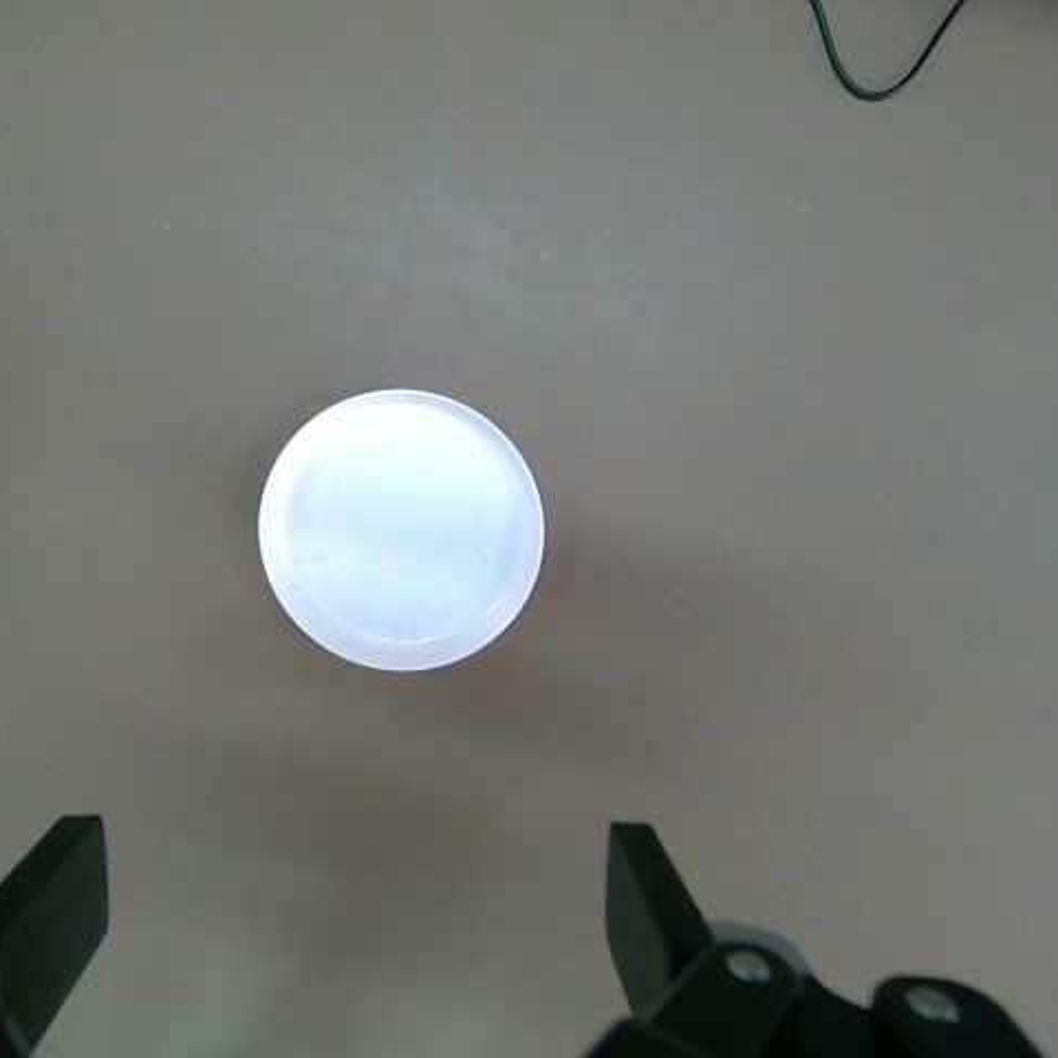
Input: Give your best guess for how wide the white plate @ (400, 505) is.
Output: around 18.4 cm
